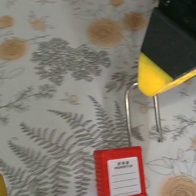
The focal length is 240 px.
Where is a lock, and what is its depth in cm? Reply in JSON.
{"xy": [119, 176], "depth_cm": 19.3}
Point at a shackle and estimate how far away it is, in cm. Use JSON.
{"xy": [128, 117], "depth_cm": 24.3}
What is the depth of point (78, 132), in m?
0.233
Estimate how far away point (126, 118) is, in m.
0.243
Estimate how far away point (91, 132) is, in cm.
23.4
